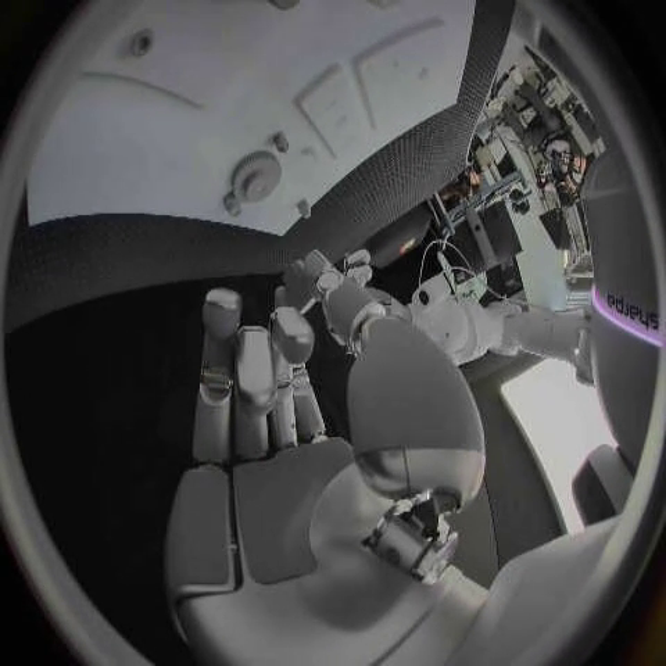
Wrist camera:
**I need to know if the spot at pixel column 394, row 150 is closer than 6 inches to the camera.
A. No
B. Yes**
A.

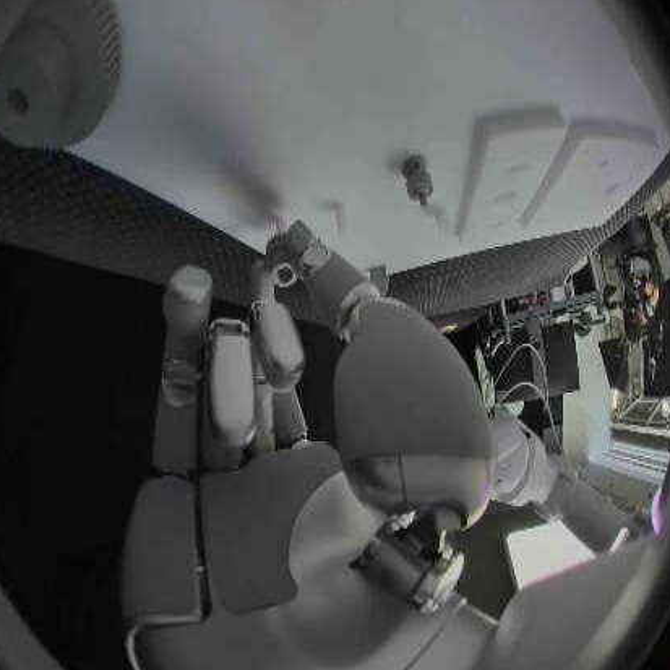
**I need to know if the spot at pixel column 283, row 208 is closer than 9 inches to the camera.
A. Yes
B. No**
A.

